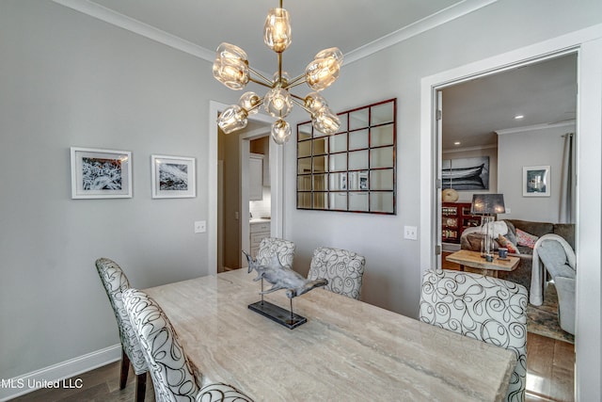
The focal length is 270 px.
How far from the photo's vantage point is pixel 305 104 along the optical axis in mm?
1528

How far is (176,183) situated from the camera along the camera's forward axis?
8.19ft

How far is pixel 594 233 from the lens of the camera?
150 centimetres

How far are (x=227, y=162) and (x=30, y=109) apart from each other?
283 centimetres

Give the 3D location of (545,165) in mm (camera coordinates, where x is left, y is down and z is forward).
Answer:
(-4517, -661, 4988)

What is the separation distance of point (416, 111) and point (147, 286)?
2.76m

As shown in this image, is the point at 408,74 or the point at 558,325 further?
the point at 558,325

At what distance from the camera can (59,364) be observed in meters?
1.93

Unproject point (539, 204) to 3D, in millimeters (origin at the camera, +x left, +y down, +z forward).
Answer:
(-4496, 71, 5082)

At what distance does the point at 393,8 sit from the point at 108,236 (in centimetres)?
281

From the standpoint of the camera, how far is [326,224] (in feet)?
9.66

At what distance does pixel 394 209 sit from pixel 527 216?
458cm

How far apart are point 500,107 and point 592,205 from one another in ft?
10.3

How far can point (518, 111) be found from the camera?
418 cm

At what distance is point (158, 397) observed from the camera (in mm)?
995

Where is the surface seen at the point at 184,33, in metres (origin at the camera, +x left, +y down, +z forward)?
(1.02, -1.48, 2.38)

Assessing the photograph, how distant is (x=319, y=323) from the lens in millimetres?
1314

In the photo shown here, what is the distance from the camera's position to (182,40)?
249cm

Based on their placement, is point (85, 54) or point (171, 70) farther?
point (171, 70)

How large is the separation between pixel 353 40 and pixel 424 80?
0.76m

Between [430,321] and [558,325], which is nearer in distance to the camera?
[430,321]

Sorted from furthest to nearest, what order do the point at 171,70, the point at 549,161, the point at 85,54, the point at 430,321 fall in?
1. the point at 549,161
2. the point at 171,70
3. the point at 85,54
4. the point at 430,321

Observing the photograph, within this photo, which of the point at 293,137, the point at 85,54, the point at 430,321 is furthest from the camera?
the point at 293,137
